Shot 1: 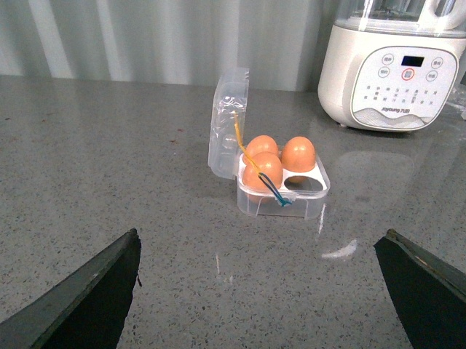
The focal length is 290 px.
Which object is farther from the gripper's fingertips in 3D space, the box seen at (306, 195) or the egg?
the egg
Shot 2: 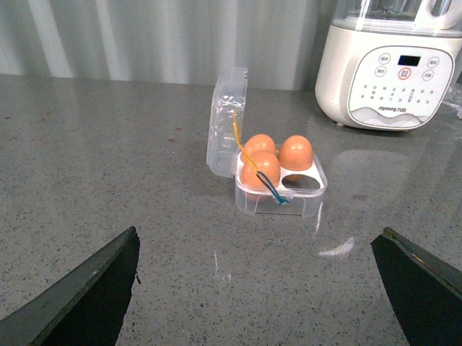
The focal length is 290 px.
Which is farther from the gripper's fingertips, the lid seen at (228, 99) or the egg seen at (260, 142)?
the egg
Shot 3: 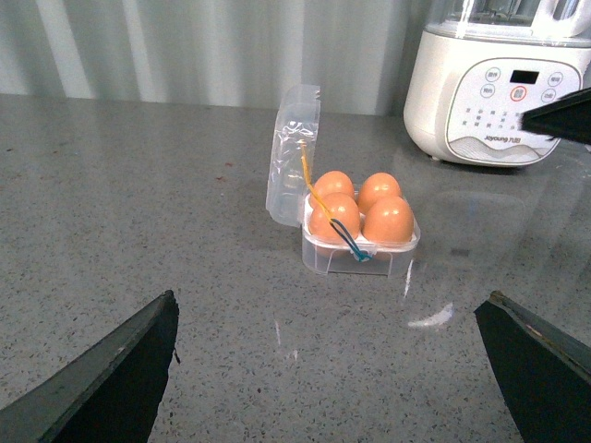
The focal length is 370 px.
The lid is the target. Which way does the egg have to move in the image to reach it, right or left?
left
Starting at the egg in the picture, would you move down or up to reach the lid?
up
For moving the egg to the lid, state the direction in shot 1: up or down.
up
